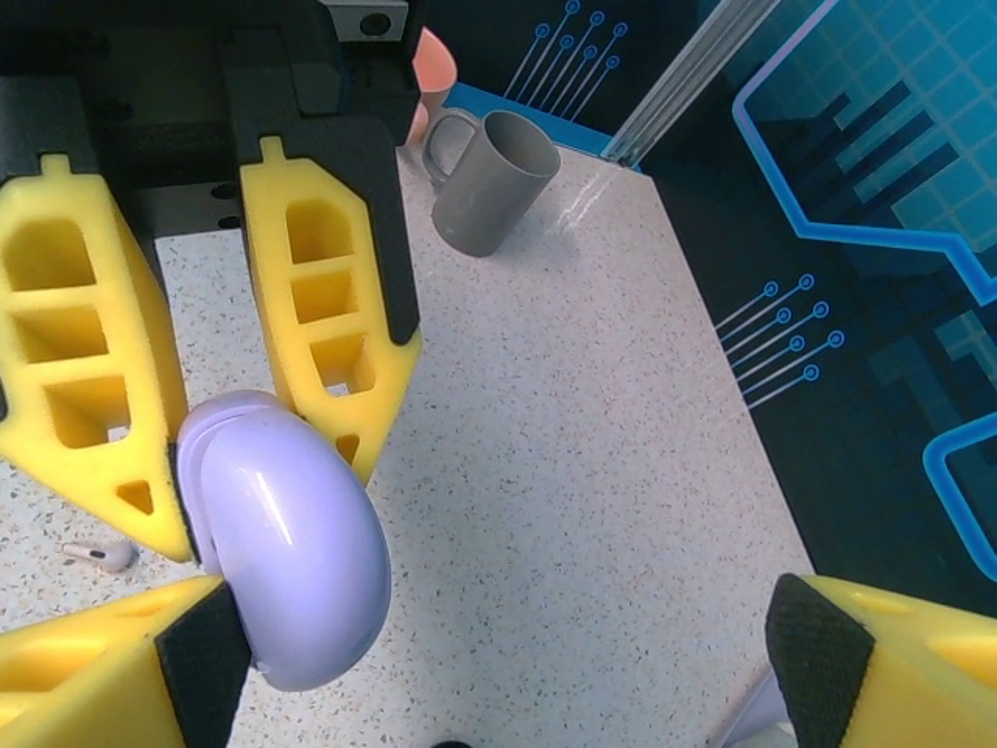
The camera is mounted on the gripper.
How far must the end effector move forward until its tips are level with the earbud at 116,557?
0.182m
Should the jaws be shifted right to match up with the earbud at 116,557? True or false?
false
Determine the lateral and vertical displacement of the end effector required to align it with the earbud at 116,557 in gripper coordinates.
0.211m left and 0.159m down
